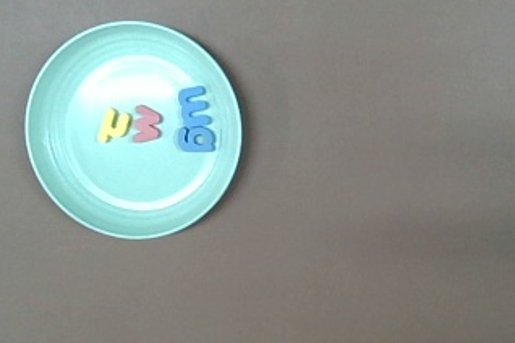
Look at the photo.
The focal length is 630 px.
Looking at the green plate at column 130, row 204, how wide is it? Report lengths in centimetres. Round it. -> 20
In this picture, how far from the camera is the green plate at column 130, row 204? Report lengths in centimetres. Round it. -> 60
